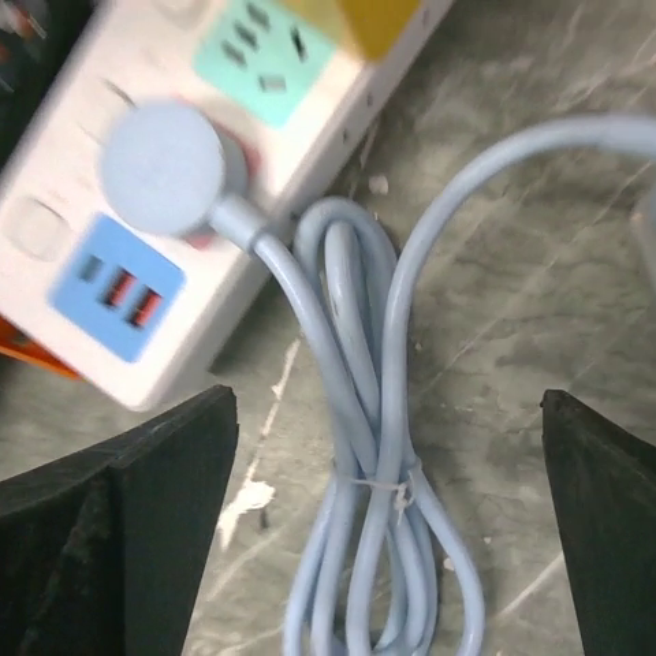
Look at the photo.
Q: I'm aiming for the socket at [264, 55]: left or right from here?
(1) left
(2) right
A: 1
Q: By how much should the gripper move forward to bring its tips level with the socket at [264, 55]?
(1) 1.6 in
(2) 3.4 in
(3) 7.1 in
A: 2
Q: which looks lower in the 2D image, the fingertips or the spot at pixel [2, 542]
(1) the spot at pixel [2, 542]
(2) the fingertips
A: 1
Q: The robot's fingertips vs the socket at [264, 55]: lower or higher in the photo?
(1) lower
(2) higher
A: 1
